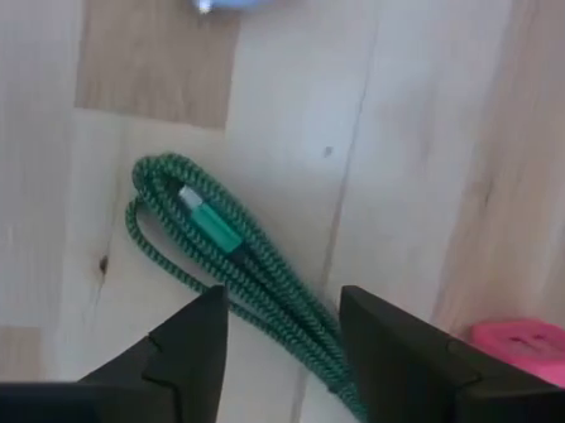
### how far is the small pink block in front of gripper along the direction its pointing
roughly 25 mm

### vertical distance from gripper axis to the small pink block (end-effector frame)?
down by 31 mm

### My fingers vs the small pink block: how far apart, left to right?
right by 88 mm

